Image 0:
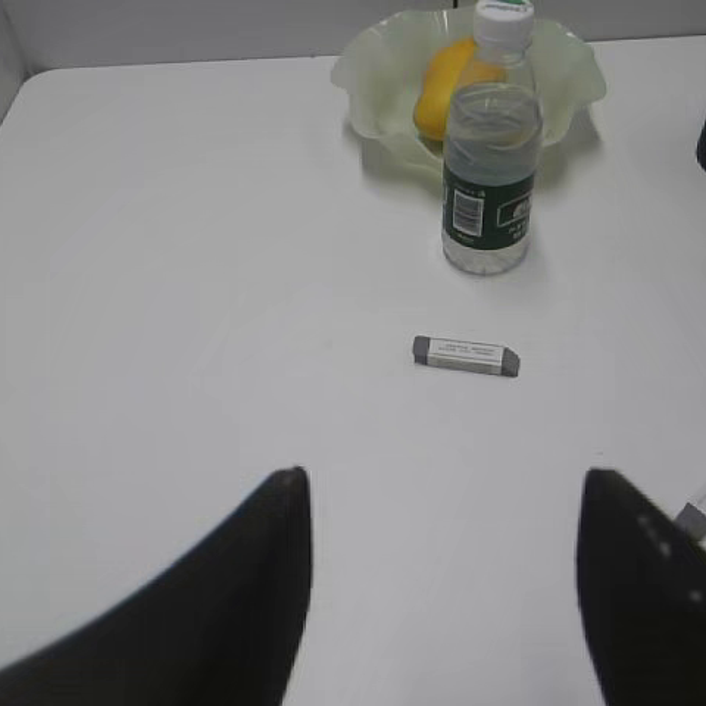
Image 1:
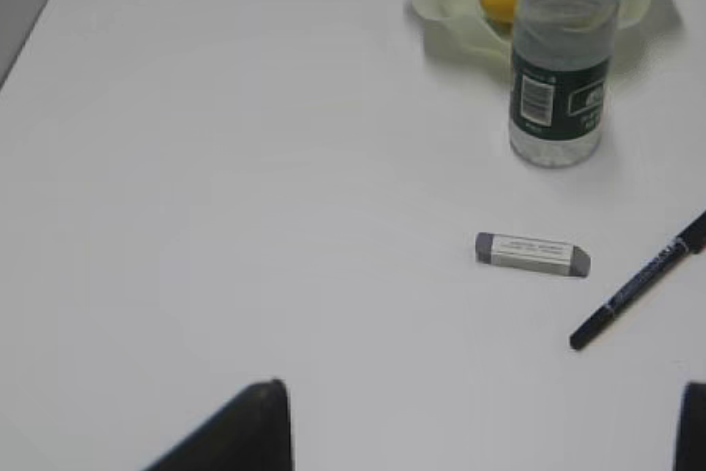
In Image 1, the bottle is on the right.
